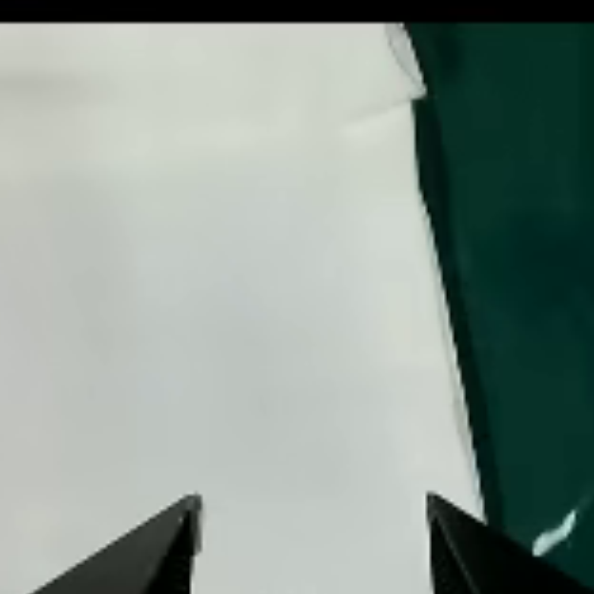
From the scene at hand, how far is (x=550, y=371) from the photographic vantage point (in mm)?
259

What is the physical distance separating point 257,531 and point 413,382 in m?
0.08

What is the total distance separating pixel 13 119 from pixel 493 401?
0.594 ft

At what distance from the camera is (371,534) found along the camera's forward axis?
0.29 metres

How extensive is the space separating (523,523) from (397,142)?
12.4 cm

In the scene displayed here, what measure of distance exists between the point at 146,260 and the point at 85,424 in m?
0.07

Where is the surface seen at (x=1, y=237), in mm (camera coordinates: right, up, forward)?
(-103, 21, 306)

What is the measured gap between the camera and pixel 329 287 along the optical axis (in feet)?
0.90

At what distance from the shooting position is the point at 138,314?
29.6cm

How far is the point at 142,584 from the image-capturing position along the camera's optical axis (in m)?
0.12

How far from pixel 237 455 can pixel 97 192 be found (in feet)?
0.33

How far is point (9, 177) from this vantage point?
0.983ft

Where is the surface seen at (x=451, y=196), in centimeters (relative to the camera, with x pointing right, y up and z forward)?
(4.4, 2.9, 25.7)

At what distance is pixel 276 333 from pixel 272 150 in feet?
0.19

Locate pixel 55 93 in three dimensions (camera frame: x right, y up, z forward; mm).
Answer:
(-78, 66, 288)

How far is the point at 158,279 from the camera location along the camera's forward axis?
0.956ft

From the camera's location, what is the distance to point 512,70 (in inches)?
9.70

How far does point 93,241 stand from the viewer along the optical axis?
0.30 metres
